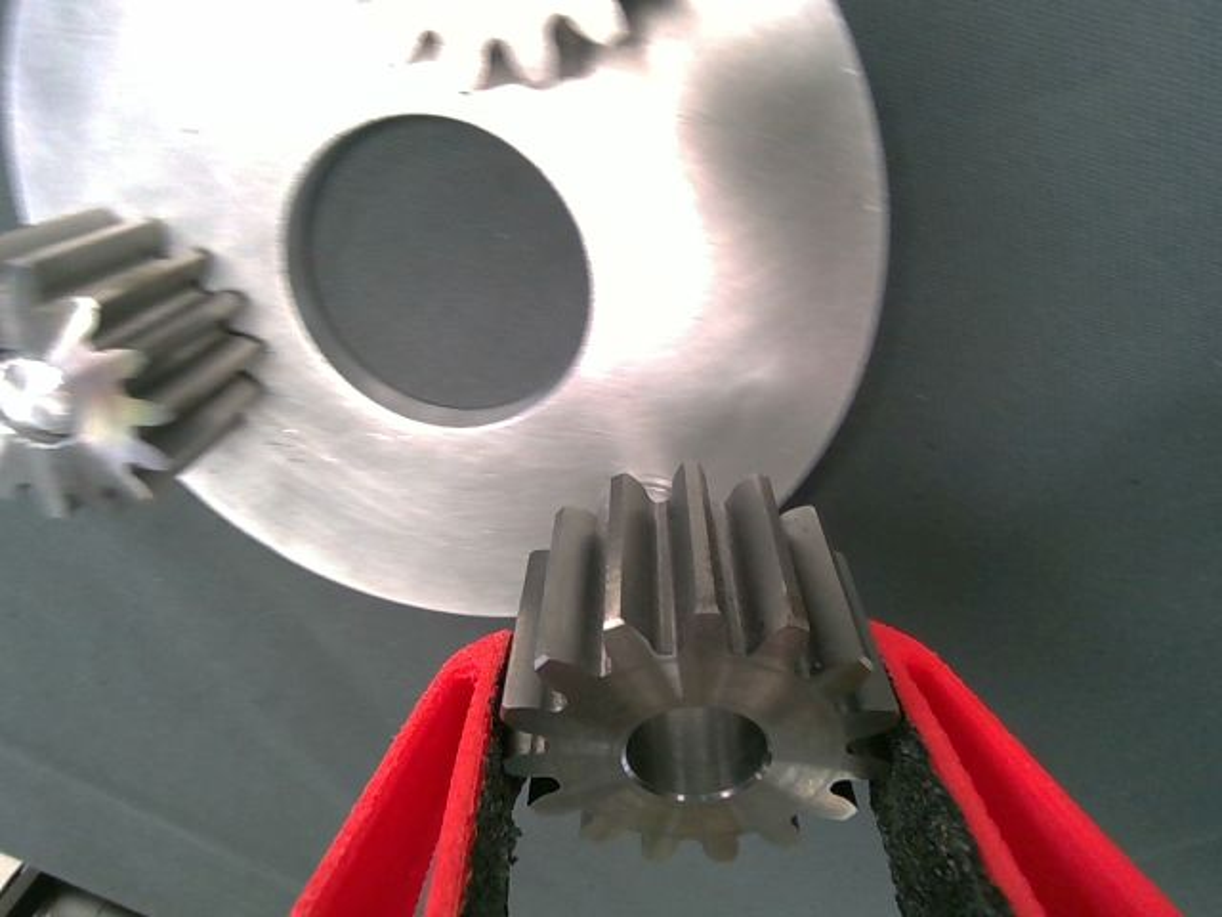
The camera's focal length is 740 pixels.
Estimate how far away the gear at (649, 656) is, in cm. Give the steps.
Physical size ≈ 4.1 cm
Endpoints: (516, 631), (893, 703)
Size in pixels = √((893 - 516)² + (703 - 631)²) = 384 px
Depth = focal length · physical size / size in pixels = 740 · 4.1 / 384 = 7.9 cm
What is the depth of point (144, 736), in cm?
18.9
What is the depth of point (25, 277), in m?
0.09
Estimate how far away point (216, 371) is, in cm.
11.1
